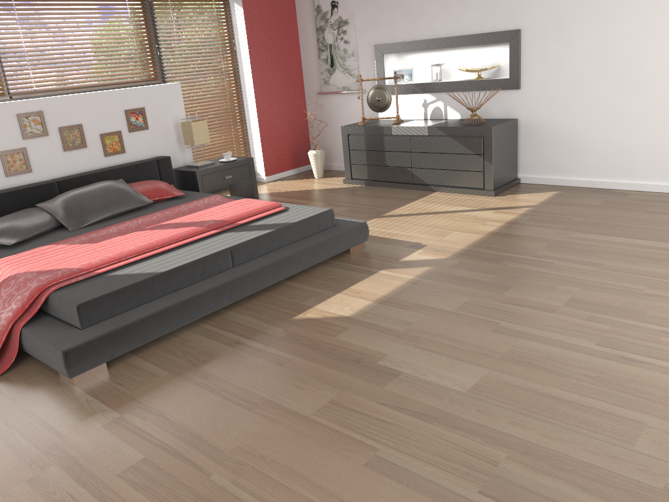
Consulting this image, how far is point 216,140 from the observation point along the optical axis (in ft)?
20.7

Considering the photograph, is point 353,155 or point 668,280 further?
point 353,155

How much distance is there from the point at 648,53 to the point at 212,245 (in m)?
3.67

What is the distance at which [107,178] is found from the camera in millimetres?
4939

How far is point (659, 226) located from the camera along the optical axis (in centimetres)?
393

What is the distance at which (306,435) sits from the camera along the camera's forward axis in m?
2.11

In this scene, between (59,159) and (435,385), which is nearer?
(435,385)

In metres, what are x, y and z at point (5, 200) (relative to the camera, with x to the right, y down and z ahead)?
(-2.48, -0.38, 4.36)

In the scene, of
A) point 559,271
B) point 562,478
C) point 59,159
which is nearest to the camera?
point 562,478

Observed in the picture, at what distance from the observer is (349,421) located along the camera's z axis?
7.10 feet

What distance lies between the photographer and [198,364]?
2.70 metres

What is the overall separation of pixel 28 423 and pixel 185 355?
28.1 inches

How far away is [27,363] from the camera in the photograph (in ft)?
9.42

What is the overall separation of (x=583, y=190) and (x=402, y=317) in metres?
2.86

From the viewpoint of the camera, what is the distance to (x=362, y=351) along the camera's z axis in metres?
2.66

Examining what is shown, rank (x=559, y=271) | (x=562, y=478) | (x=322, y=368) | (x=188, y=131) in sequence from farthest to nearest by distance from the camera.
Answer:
(x=188, y=131) > (x=559, y=271) > (x=322, y=368) > (x=562, y=478)

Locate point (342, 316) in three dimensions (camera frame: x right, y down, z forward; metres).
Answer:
(0.04, 0.34, 3.04)

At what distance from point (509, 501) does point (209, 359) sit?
1.52m

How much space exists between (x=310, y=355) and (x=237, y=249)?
982 mm

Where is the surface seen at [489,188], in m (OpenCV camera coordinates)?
(1.37, -0.55, 5.12)

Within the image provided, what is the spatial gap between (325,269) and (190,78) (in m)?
3.22

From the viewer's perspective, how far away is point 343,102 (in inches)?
261

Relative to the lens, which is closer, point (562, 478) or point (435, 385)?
point (562, 478)
